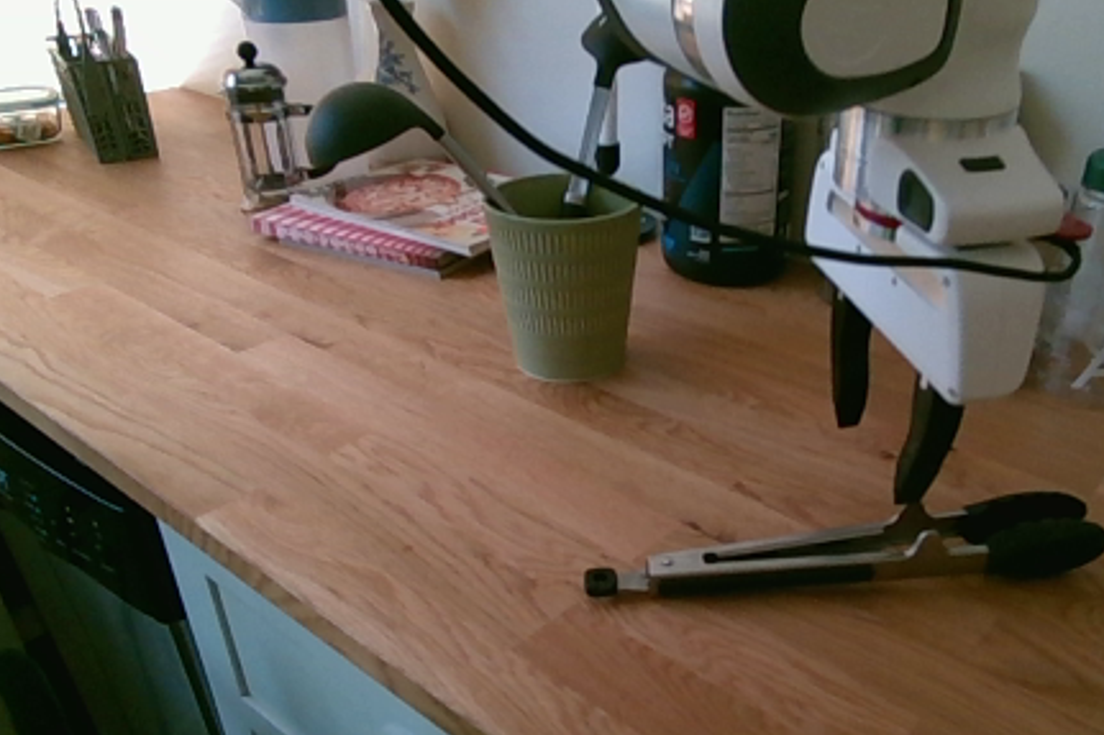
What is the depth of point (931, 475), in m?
0.571
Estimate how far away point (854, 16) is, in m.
0.406
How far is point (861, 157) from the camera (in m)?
0.495
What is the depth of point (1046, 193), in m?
0.455
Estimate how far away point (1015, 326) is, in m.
0.470
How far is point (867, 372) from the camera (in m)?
0.635
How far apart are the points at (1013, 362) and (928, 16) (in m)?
0.162
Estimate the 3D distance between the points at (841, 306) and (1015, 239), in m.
0.162
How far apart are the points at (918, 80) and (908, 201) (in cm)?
5.4
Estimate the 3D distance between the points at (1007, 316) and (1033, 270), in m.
0.024
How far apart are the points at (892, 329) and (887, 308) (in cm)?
1.2
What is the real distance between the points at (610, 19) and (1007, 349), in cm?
25.9
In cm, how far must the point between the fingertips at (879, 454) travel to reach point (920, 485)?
4.9
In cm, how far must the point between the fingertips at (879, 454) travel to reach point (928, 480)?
5.1
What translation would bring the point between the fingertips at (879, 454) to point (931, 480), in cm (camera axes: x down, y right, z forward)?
1.4, 2.0, -4.5
